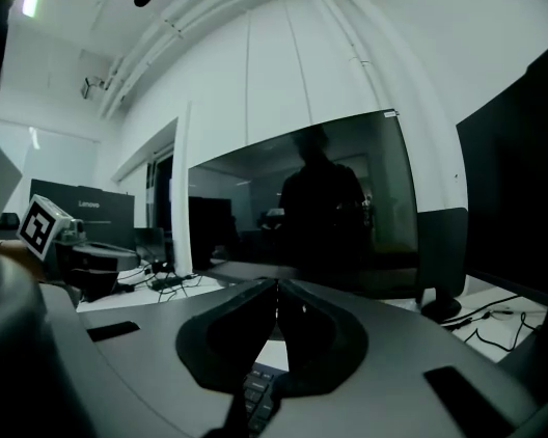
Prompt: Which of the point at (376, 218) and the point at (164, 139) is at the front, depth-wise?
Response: Closer: the point at (376, 218)

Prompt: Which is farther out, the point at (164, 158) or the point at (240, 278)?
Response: The point at (164, 158) is further away.

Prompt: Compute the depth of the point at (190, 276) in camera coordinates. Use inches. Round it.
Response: 27 inches, roughly.

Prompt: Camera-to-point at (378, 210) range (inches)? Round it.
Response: Roughly 10 inches from the viewpoint.

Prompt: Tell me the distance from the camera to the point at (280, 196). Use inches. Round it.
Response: I'd say 13 inches.

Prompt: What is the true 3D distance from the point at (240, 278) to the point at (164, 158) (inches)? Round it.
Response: approx 61 inches

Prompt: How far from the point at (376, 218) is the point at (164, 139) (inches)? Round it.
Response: I'd say 64 inches.

